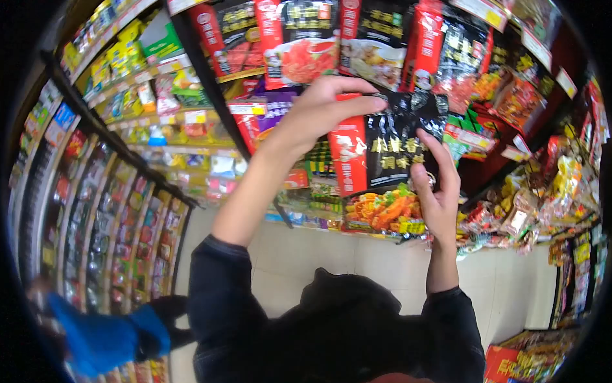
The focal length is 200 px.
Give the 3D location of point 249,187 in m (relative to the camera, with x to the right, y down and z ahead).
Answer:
(-0.076, -0.005, 0.262)

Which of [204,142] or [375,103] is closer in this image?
[375,103]

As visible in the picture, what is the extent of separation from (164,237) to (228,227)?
1608 mm

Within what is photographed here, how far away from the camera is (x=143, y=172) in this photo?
116.9cm

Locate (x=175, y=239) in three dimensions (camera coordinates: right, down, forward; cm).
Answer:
(-118.6, 44.0, 149.2)

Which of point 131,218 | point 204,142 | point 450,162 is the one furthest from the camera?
point 131,218

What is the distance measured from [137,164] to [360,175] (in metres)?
1.586

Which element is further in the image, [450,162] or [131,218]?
[131,218]

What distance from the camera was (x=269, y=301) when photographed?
104.4 cm

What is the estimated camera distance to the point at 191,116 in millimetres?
518

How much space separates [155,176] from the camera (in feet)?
4.009

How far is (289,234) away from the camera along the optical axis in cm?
155.6

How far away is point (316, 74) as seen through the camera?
0.354 m

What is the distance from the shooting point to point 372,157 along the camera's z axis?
237 mm

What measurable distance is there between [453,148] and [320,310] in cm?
57.9

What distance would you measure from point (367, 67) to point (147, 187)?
160.2 centimetres

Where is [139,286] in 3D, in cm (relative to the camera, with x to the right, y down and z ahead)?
(-125.3, 71.4, 96.9)

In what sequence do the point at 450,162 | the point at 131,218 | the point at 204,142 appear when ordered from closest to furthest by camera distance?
the point at 450,162
the point at 204,142
the point at 131,218

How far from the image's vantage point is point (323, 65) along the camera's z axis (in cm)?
33.8

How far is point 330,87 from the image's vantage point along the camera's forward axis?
213mm

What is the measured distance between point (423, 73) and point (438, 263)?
13.78 inches

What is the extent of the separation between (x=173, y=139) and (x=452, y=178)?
36.17 inches
